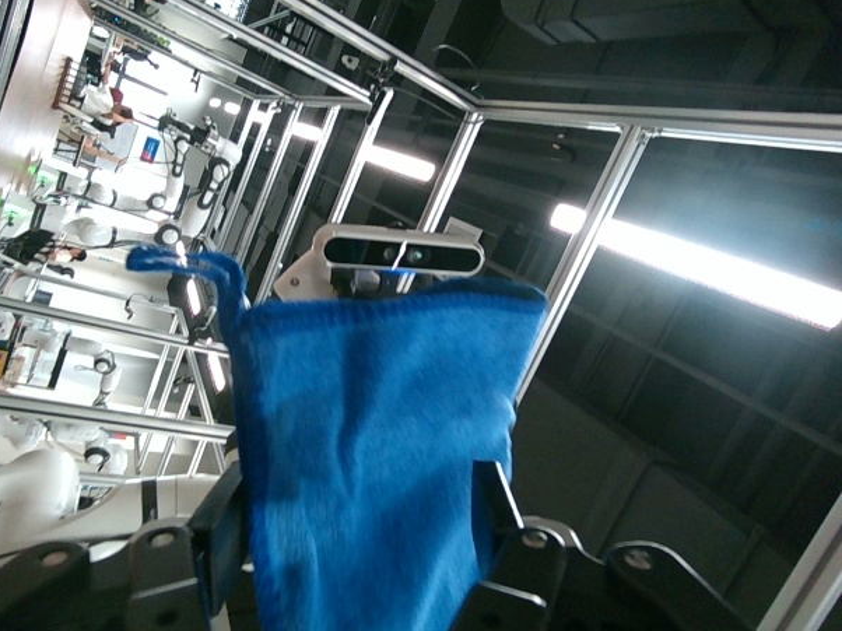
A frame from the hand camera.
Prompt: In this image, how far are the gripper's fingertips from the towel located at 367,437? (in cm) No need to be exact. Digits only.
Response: 3

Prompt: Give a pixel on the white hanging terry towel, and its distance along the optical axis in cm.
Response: White hanging terry towel not visible.

